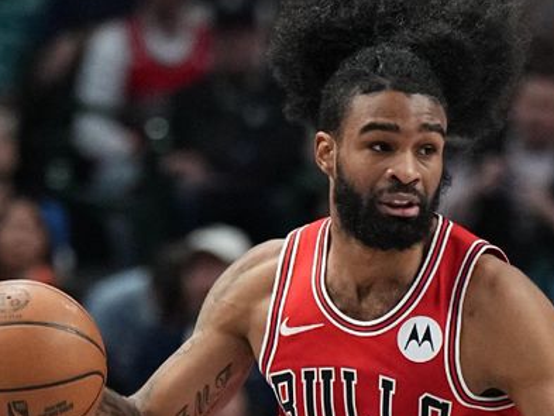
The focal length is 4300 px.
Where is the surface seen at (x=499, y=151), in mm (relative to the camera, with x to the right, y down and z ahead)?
(1025, -260, 19774)

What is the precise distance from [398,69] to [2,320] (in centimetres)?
105

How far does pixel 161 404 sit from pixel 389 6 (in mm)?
1090

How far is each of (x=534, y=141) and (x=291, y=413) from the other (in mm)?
10217

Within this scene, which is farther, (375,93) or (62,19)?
(62,19)

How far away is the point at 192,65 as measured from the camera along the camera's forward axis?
21686 millimetres

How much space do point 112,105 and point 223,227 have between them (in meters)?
1.58

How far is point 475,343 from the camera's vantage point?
9.54 meters

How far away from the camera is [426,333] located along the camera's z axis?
31.5 ft

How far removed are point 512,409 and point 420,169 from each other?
668 millimetres

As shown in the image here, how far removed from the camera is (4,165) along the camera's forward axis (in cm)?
2007

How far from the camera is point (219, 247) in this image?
1833cm

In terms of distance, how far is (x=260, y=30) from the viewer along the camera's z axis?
21.4m

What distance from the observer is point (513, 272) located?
9.74 metres

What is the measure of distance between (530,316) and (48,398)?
1.09 meters

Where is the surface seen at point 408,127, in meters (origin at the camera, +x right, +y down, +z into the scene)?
(0.29, -0.18, 9.45)

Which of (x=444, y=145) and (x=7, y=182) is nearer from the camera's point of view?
(x=444, y=145)

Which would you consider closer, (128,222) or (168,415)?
(168,415)

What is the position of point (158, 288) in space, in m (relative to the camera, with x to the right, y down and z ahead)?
(-0.51, 0.34, 18.35)

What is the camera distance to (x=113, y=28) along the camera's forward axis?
21.7 metres

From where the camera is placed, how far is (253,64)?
68.3 feet
